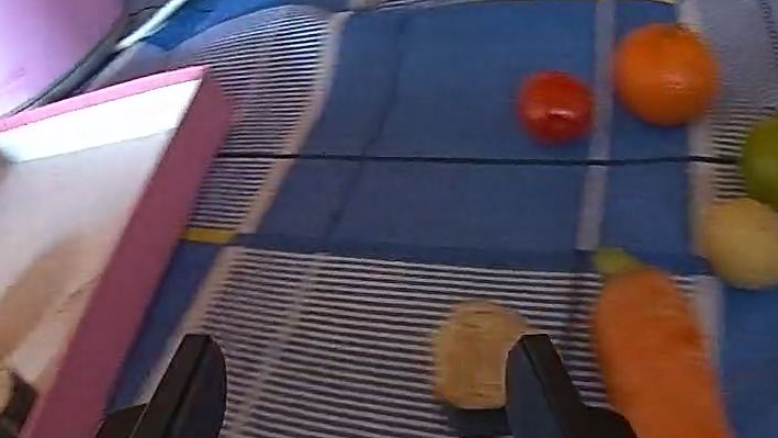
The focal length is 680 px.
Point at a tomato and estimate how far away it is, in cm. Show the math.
Location: (555, 104)
Edge pixels: (515, 107), (593, 107)
Span in pixels = 593 - 515 = 78 px
True span ~ 2.9 cm
Distance = focal length * true span / span in pixels = 680 * 2.9 / 78 = 25.3 cm
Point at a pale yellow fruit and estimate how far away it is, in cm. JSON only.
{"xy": [747, 243], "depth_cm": 17.2}
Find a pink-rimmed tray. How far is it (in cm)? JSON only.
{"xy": [160, 192], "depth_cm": 26.3}
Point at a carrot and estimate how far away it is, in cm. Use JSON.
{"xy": [665, 380], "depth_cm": 14.6}
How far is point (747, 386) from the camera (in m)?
0.156
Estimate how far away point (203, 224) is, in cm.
27.9
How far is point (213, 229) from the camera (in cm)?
27.4
